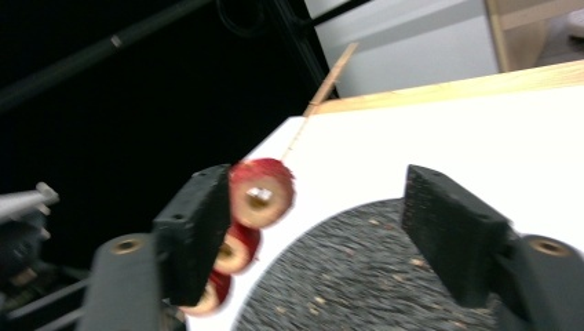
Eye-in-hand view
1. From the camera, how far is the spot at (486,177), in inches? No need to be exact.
10 inches
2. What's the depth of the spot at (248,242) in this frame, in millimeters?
138 millimeters
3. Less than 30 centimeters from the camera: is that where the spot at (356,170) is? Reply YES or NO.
NO
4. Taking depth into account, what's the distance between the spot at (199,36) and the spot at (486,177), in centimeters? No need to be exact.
134 centimeters
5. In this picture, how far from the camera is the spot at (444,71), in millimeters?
1476 millimeters
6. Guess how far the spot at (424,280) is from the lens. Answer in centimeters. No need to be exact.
20 centimeters
